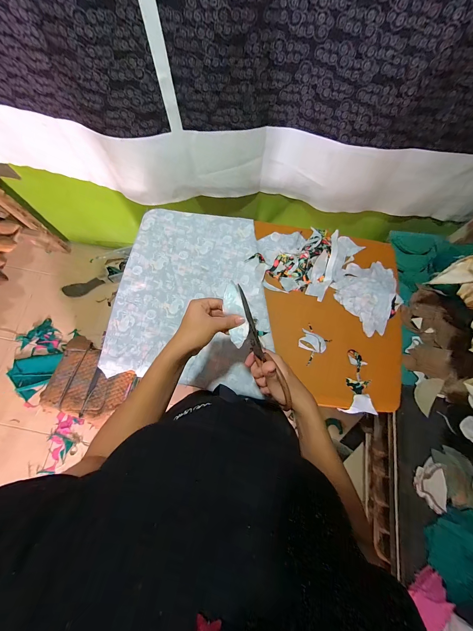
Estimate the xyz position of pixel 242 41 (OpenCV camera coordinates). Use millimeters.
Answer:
(12, -526, 473)

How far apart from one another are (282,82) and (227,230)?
34.3 centimetres

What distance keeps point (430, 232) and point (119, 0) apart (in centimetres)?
104.7

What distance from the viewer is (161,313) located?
0.639 m

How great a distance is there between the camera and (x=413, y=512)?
0.619 m

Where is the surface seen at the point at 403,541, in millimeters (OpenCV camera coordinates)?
(417, 562, 614)

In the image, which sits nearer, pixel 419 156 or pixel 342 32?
pixel 342 32

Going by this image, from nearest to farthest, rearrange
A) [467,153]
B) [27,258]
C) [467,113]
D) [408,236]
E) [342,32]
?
[342,32] < [467,113] < [467,153] < [408,236] < [27,258]

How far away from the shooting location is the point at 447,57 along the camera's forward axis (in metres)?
0.452

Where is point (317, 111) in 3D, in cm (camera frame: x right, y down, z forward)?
(19.2, -48.2, 58.1)

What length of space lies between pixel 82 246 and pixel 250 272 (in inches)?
49.01

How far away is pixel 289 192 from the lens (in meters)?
0.839

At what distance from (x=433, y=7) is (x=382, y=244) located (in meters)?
0.434

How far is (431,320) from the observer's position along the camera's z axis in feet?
2.433

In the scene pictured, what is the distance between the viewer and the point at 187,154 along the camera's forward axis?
0.708m

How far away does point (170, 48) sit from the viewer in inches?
19.06

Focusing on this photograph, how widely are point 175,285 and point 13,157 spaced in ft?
2.812

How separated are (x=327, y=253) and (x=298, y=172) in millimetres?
289

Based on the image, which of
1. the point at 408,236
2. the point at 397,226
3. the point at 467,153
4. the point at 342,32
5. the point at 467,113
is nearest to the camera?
the point at 342,32

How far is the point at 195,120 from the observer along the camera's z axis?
2.013ft

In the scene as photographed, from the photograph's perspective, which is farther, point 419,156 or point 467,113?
point 419,156

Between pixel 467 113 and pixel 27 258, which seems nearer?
pixel 467 113

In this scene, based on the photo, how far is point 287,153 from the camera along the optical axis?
28.44 inches
